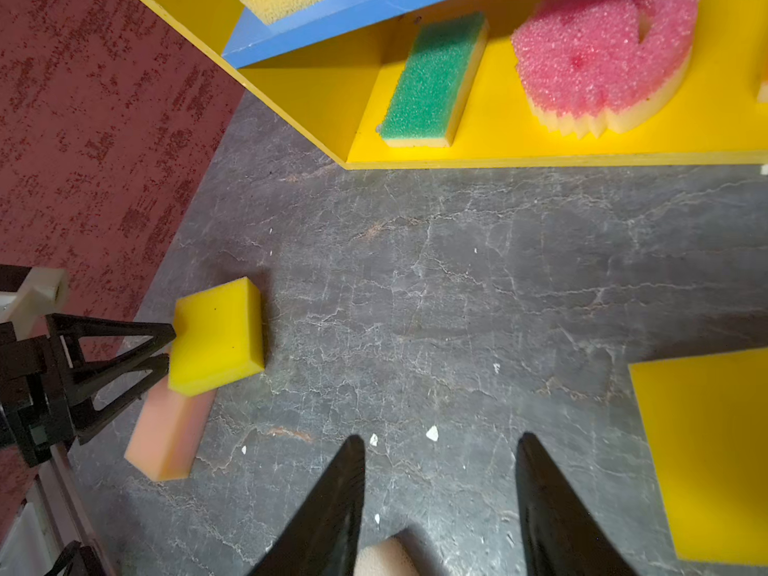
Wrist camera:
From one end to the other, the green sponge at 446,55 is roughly twelve centimetres.
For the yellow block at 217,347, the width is eight centimetres.
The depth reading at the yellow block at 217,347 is thirty-one centimetres.
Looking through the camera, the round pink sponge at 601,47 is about twenty centimetres away.
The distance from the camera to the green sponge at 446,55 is thirty centimetres.
